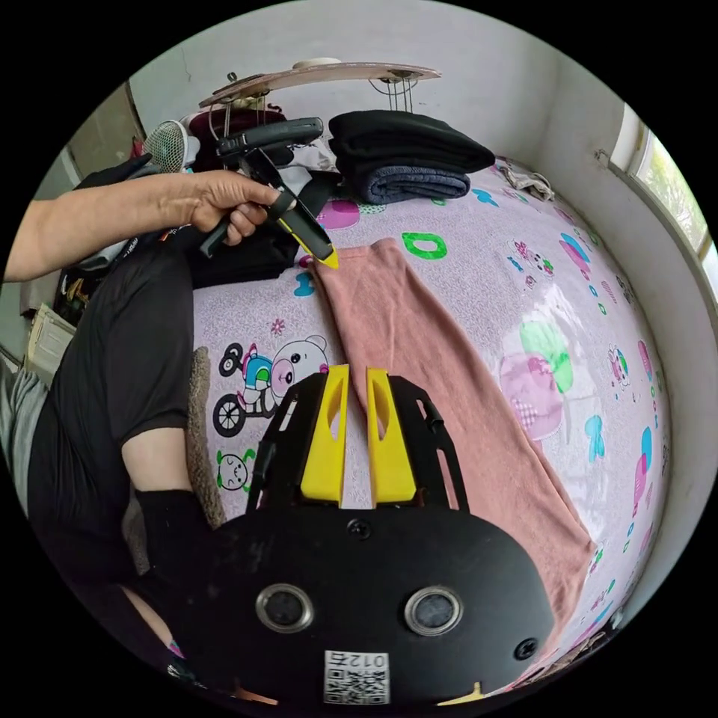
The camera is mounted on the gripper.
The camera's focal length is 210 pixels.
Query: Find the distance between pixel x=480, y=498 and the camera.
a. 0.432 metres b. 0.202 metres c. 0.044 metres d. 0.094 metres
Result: b. 0.202 metres
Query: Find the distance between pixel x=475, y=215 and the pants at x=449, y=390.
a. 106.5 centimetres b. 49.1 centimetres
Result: b. 49.1 centimetres
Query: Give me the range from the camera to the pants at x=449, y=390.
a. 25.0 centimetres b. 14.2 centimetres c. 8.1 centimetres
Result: a. 25.0 centimetres
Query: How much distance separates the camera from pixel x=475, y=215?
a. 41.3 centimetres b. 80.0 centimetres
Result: a. 41.3 centimetres
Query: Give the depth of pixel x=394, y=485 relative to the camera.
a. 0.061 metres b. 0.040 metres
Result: a. 0.061 metres
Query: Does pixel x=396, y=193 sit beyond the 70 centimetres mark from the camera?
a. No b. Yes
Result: a. No
